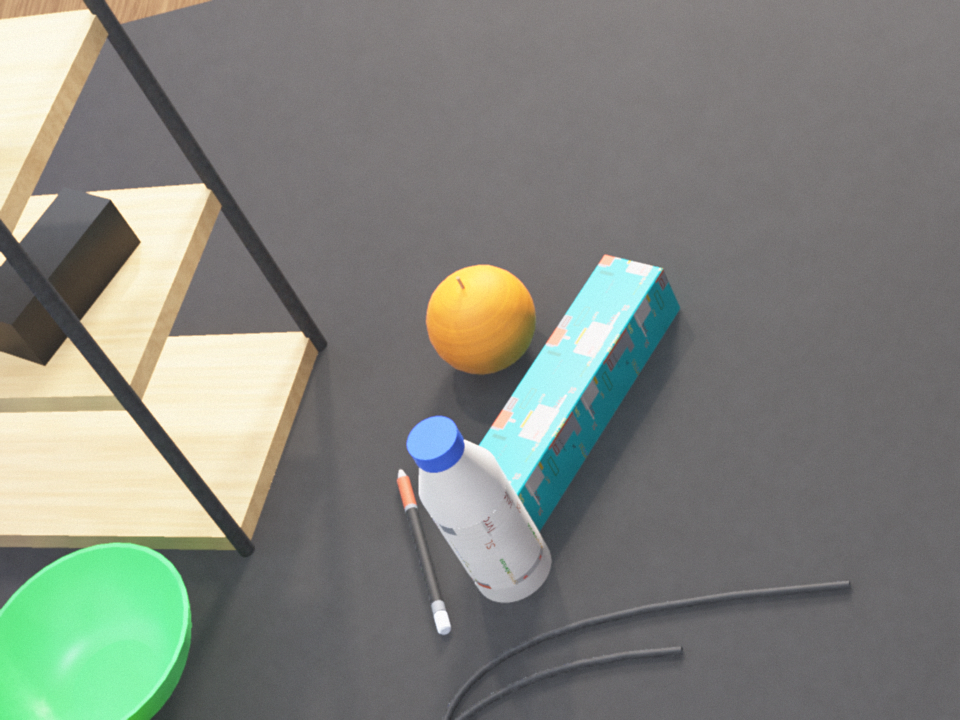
Query: Looking at this photo, what's the depth of the block seen at 71,261? No need to be exact.
Result: ~4 feet.
Query: Using depth, how far is the block seen at 71,261 from the box seen at 580,381? No need to be exact.
Result: ~1 foot.
Query: Depth of point 181,374 from the viewer? No need to be exact.
Result: ~5 feet.
Query: From the camera's point of view, is the box seen at 580,381 more than 3 feet away?
Result: Yes.
Query: The bottle seen at 478,512 and point 181,374: distance? No need to be exact.
Result: ~1 foot.
